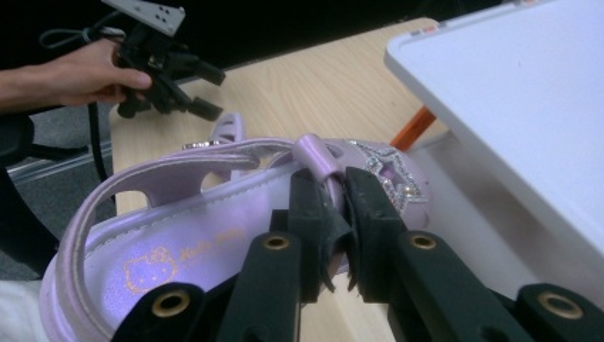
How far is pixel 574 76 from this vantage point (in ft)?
0.711

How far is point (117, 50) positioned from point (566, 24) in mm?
457

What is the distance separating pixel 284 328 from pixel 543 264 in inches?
13.85

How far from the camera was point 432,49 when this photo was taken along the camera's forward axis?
241mm

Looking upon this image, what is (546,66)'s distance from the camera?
0.225 meters

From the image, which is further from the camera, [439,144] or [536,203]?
[439,144]

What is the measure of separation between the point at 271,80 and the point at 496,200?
0.356 metres

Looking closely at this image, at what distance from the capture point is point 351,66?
0.511 meters

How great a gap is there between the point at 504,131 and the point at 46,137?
5.579ft

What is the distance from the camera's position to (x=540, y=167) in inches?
6.79

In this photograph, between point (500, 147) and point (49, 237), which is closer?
point (500, 147)

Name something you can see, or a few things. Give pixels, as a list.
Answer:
- glittering star ornament (392, 174)

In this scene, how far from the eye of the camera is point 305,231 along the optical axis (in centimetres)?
7.6

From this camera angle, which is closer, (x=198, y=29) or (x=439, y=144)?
(x=439, y=144)

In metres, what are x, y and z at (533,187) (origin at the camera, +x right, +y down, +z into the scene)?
(0.120, 0.009, 0.159)

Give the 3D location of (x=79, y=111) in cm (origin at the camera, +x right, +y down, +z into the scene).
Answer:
(-103.1, -27.4, 142.4)

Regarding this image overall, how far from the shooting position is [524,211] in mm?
332

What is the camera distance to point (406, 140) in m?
0.365
